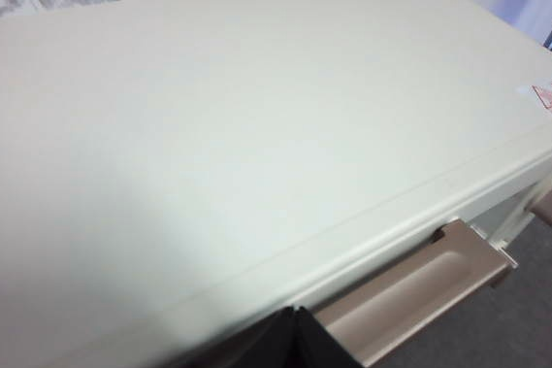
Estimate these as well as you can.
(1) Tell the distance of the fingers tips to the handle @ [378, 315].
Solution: 36 mm
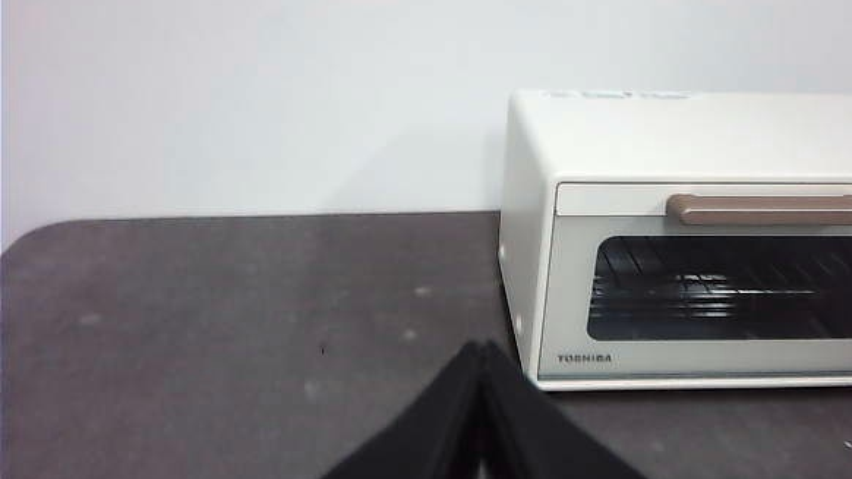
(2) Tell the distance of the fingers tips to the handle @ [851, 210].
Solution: 378 mm
